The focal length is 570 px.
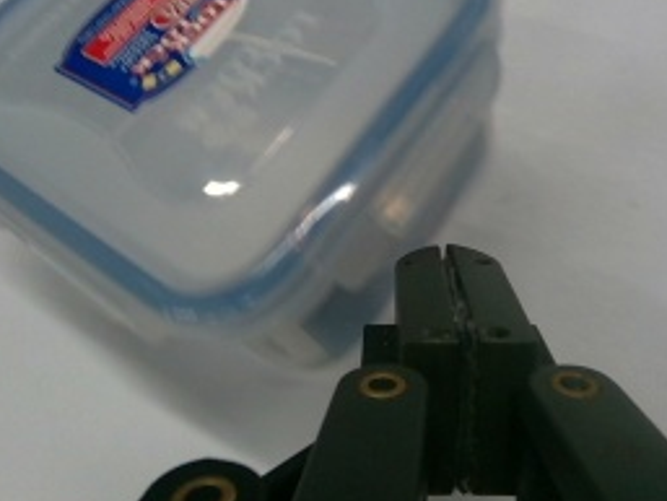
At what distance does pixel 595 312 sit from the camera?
0.388 feet

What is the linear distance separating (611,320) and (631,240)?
21 millimetres

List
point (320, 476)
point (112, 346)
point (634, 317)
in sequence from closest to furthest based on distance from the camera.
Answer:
point (320, 476) → point (634, 317) → point (112, 346)

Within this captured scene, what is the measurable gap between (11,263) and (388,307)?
0.411 ft

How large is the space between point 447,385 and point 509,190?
7.7cm

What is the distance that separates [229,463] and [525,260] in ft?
0.30

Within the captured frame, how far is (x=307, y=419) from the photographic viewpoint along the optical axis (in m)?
0.13

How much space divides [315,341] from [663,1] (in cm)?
13.6

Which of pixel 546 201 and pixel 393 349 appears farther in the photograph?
pixel 546 201

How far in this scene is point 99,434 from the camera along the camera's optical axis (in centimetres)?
14.6

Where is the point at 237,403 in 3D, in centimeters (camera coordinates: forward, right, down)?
(13.8, -2.3, 3.7)

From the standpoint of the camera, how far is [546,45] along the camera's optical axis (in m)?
0.16

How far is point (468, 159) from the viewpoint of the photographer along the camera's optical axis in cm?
14.8

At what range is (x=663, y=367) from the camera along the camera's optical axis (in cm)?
10.9

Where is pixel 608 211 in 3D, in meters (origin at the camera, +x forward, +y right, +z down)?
(0.128, 0.066, -0.009)

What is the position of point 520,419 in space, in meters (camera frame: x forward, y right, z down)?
(0.072, 0.025, 0.023)

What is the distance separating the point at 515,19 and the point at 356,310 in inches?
4.11

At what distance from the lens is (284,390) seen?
0.14m

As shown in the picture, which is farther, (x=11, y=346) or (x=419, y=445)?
(x=11, y=346)

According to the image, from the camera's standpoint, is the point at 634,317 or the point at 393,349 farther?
the point at 634,317

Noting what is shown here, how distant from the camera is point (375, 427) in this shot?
64 mm

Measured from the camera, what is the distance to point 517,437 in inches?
2.91

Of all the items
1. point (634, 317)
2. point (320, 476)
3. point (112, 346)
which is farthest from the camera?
point (112, 346)
